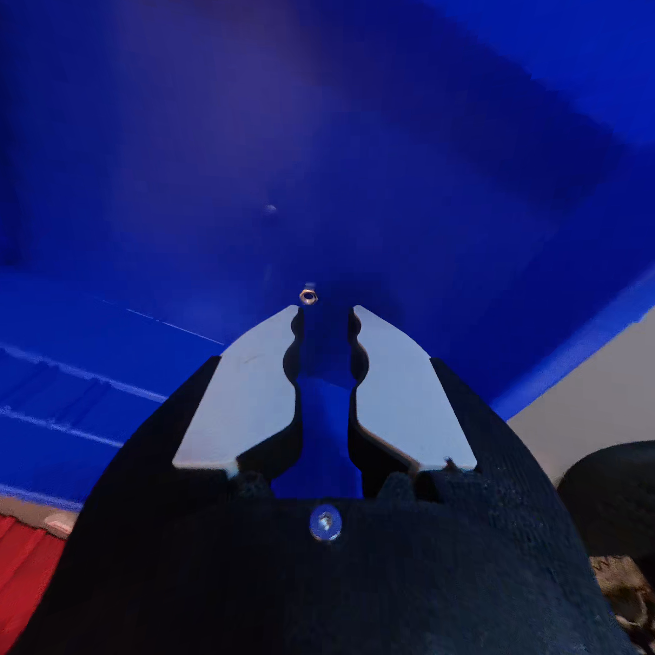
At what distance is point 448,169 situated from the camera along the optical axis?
12.7cm

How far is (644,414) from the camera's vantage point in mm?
203

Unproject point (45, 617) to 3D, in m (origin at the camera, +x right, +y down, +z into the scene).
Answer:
(-0.042, 0.043, 0.042)

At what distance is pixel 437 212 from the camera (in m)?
0.137

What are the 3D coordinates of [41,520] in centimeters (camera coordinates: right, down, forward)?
(-30.2, 20.3, 29.7)

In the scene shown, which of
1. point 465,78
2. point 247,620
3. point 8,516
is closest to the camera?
point 247,620

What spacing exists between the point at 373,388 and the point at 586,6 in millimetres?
149

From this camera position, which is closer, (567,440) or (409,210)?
(409,210)

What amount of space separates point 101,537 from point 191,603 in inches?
0.93

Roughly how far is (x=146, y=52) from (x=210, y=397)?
0.450 feet

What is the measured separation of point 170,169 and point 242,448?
135 millimetres

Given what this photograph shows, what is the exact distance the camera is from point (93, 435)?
4.93 inches

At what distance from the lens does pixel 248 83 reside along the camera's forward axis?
0.115 meters

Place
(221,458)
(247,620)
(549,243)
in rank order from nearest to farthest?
(247,620) → (221,458) → (549,243)

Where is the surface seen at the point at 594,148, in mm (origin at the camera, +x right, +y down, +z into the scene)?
(112, -75, 119)

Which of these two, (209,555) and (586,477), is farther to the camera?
(586,477)

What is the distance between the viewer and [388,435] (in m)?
0.069

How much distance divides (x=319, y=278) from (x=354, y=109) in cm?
7.7

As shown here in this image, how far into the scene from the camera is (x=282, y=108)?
0.390 ft

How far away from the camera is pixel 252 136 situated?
0.410ft

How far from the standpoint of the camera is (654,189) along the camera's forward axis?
107mm

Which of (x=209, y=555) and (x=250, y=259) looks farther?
(x=250, y=259)

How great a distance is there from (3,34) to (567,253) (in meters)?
0.251
